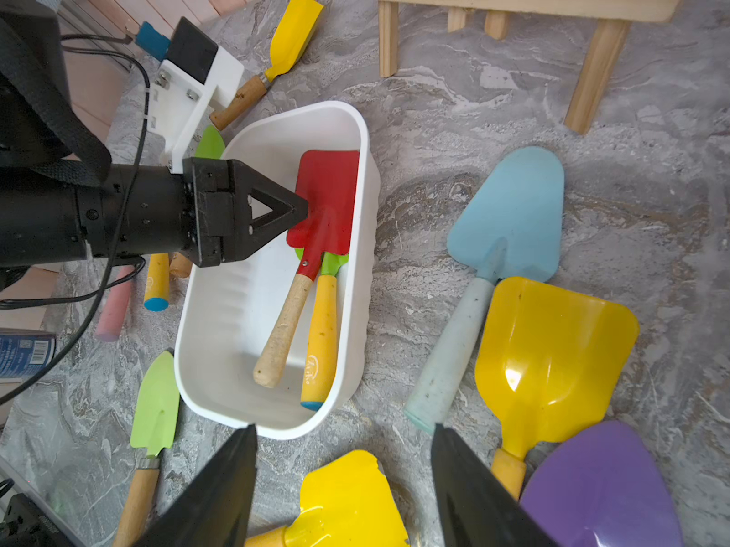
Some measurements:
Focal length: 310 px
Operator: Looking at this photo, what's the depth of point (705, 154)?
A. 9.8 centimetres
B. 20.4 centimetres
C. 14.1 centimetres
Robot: B
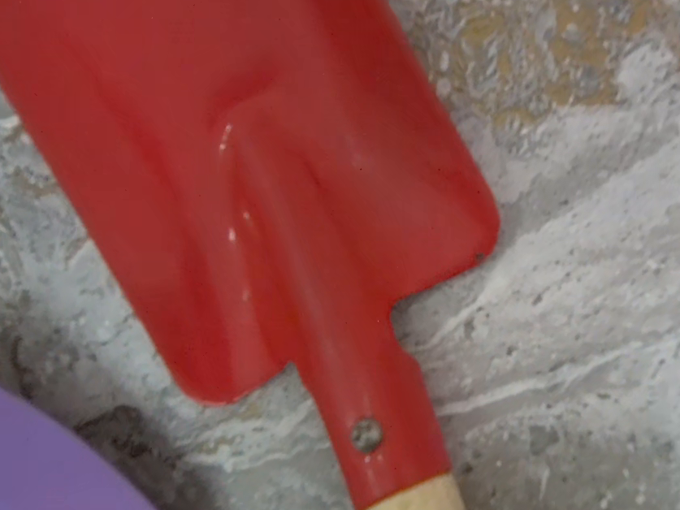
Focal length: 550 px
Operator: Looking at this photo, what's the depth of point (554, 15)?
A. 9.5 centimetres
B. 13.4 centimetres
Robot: A
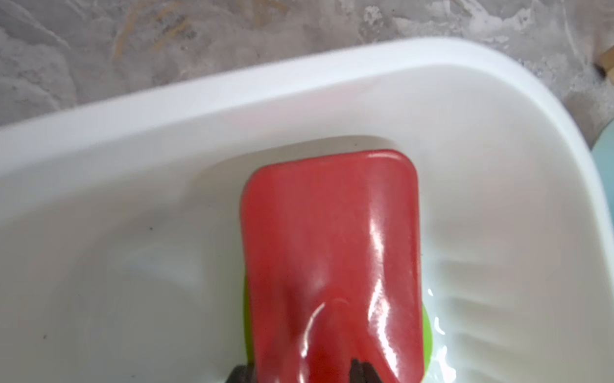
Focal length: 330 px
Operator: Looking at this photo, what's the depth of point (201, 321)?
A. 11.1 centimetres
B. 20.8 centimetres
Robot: A
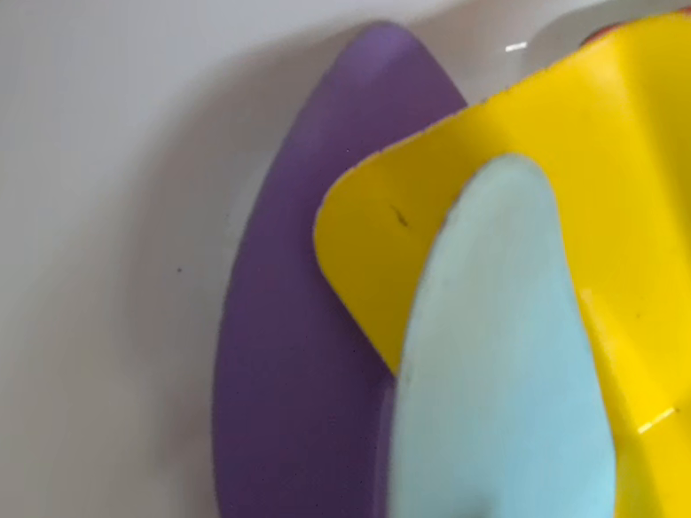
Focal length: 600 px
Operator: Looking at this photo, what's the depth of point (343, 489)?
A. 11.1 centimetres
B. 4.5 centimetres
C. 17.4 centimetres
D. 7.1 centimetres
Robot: A
